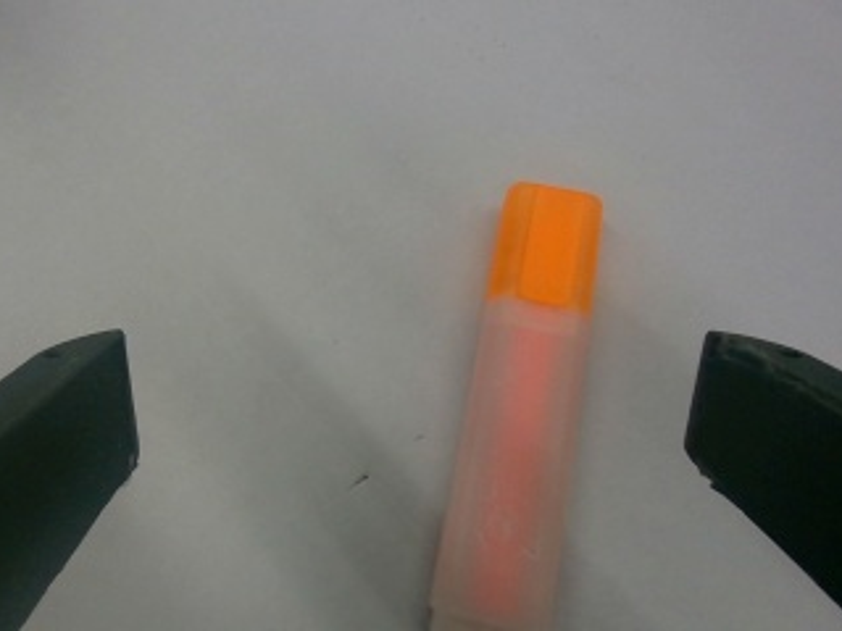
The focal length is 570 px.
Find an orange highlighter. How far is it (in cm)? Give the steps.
Location: (524, 424)
Edges: (466, 404), (578, 420)
Size in the image = √((578 - 466)² + (420 - 404)²) = 113 px
Physical size ≈ 2.6 cm
Distance = focal length × physical size / size in the image = 570 × 2.6 / 113 = 13.1 cm
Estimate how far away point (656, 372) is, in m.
0.147
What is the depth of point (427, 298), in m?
0.158
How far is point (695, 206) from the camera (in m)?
0.161
